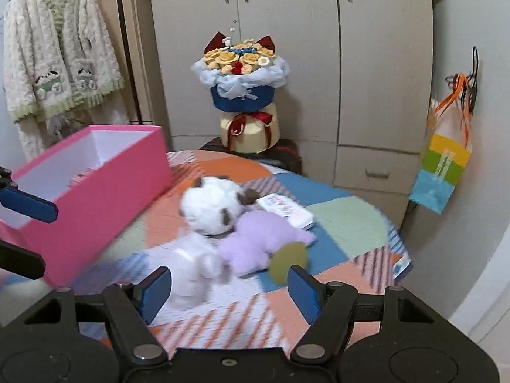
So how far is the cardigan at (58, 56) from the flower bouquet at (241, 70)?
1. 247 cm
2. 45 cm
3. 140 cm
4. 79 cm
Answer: 4
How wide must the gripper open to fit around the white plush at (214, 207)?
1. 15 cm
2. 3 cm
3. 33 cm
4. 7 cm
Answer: 4
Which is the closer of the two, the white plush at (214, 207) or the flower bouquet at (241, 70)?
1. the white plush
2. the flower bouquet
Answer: 1
